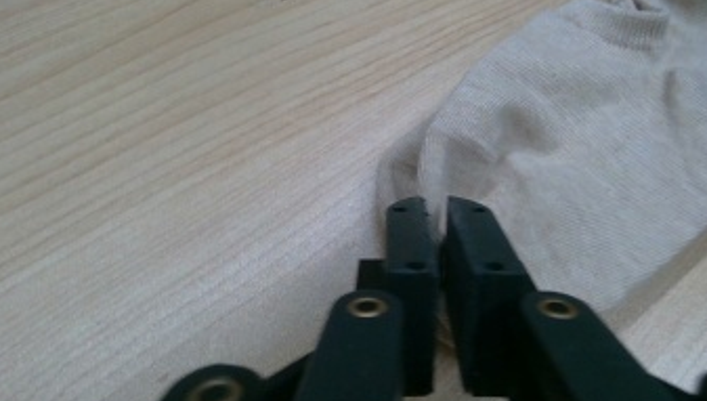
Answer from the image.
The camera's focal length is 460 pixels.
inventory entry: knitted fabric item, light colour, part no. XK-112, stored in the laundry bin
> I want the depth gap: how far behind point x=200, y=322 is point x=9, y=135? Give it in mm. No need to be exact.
about 30 mm
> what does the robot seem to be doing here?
it looks like the gripper is reaching for or grasping the edge of a piece of fabric lying on a wooden surface.
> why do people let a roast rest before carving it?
resting lets the juices settle back into the meat so less runs out when it's cut.
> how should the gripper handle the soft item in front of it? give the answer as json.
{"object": "knitted fabric item", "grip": "pinch a fold near the edge", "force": "light to moderate", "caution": "lift slowly so the knit doesn't snag or stretch"}
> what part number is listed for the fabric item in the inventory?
the part number listed is XK-112.
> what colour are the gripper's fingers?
black
